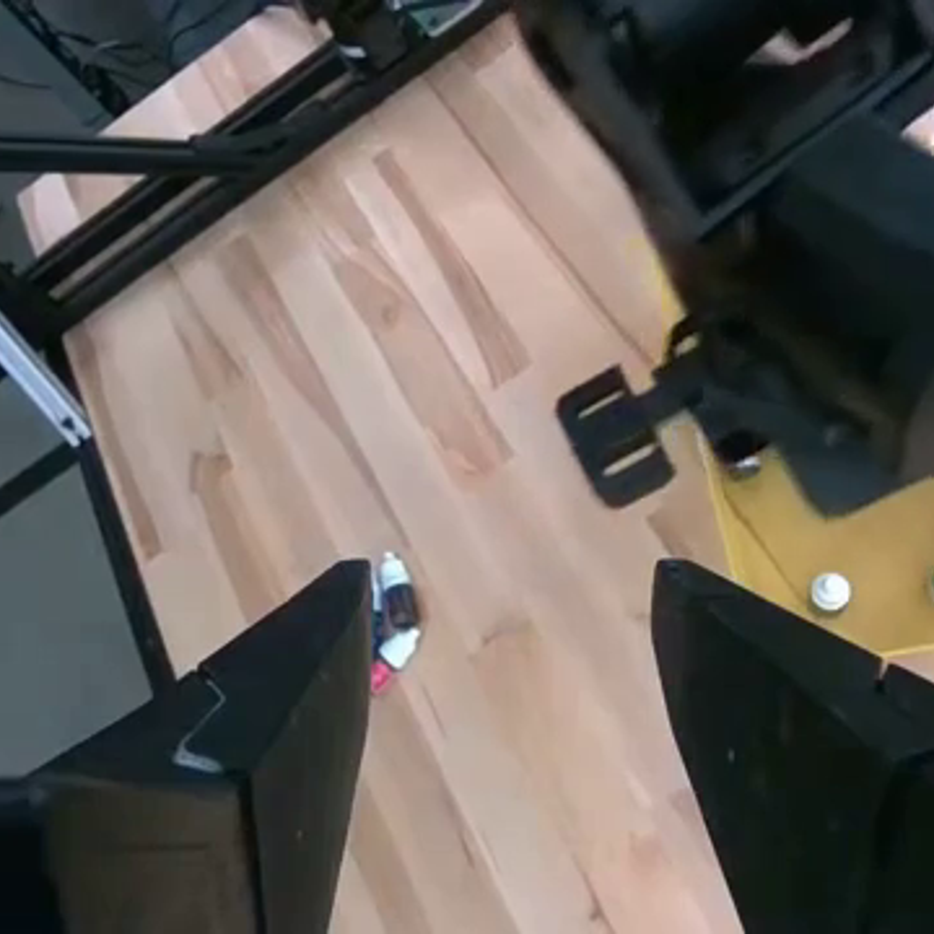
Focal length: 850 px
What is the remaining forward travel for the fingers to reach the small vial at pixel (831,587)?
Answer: 273 mm.
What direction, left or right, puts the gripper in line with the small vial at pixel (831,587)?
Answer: Right.
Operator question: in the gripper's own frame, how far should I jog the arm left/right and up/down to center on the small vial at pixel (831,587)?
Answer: 179 mm to the right and 150 mm down.
